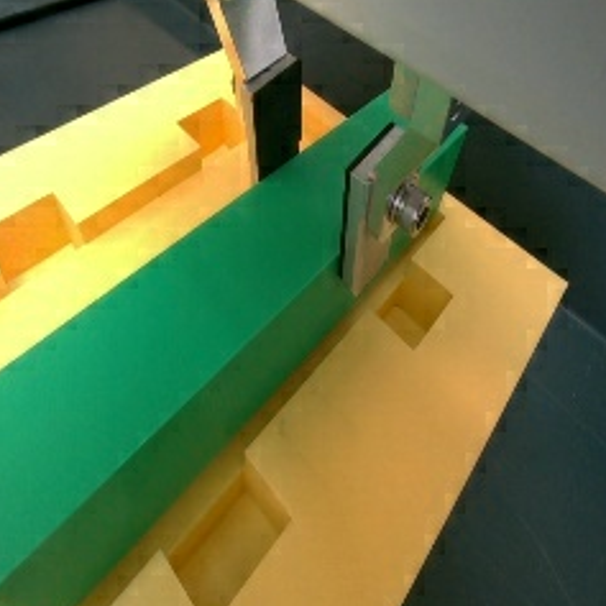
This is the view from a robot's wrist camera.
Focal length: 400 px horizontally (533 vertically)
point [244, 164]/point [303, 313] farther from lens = point [244, 164]
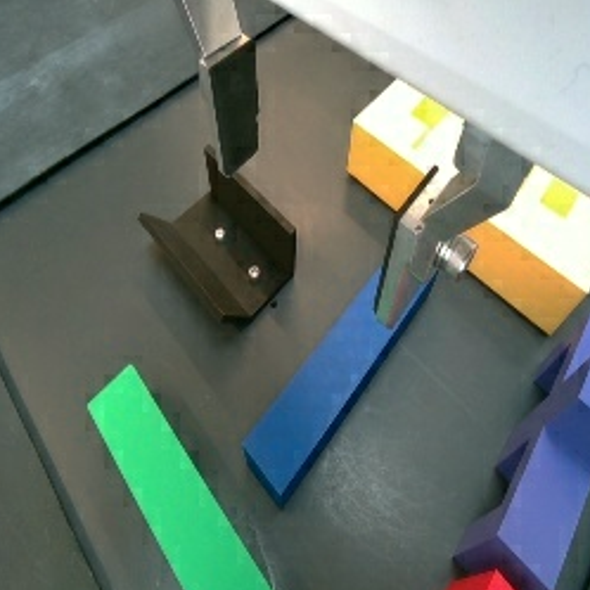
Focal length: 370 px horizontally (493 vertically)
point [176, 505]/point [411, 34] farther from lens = point [176, 505]
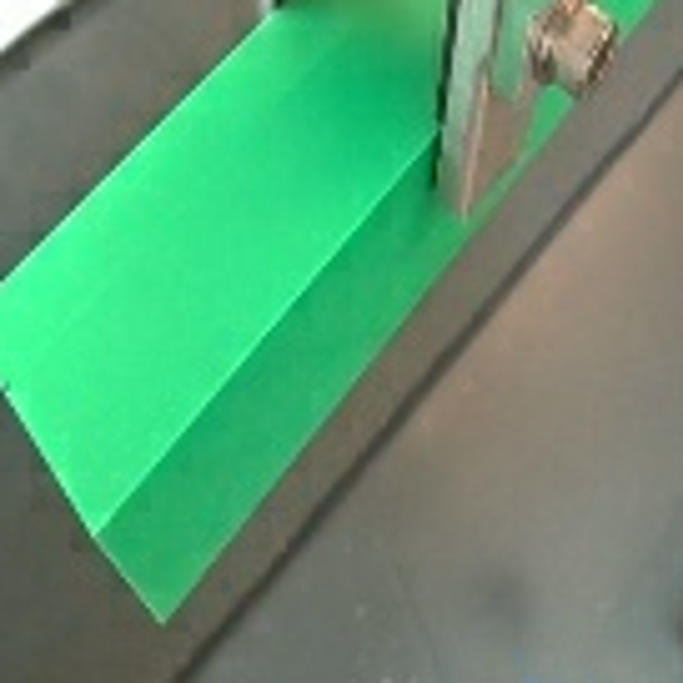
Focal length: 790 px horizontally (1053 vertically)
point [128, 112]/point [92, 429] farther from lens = point [128, 112]
